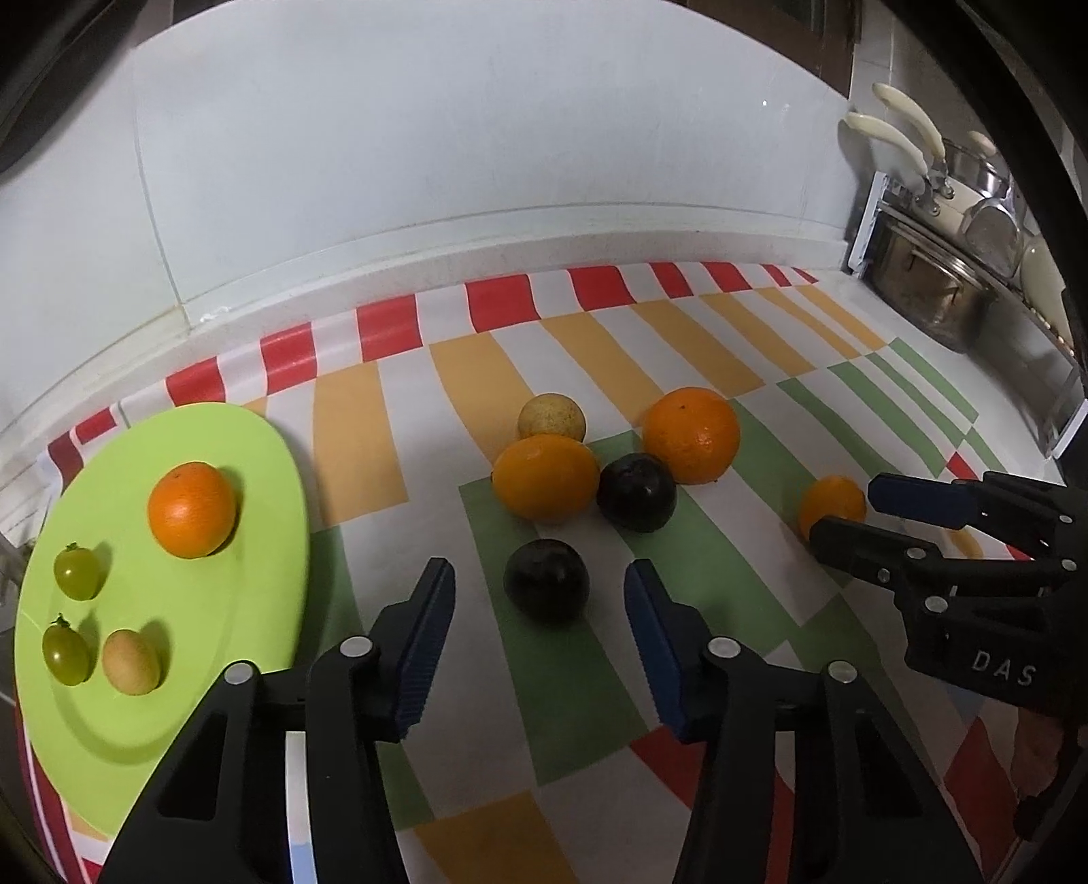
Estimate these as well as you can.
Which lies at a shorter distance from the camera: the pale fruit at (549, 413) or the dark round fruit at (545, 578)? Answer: dark round fruit
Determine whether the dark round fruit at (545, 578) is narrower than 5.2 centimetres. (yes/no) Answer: yes
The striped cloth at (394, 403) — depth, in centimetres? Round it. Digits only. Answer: 20
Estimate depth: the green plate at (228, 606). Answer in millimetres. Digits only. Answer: 114
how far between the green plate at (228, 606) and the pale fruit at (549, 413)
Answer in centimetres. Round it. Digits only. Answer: 14
